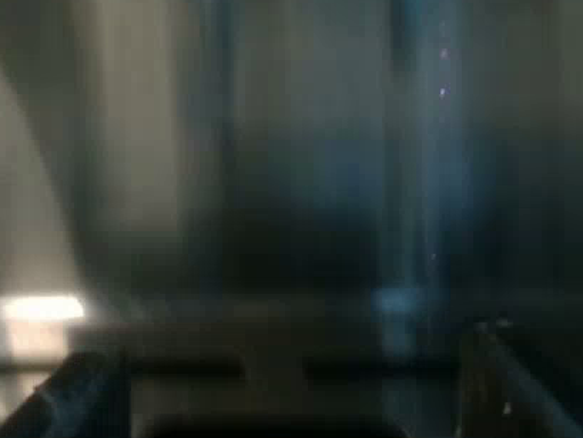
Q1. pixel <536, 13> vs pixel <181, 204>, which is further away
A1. pixel <181, 204>

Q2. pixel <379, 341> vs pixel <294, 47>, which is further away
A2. pixel <379, 341>

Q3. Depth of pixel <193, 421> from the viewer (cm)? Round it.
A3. 18cm

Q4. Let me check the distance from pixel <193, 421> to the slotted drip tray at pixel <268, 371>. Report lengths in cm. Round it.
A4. 2cm

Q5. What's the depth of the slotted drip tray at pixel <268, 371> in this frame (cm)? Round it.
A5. 19cm

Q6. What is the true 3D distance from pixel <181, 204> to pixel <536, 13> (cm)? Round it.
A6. 8cm

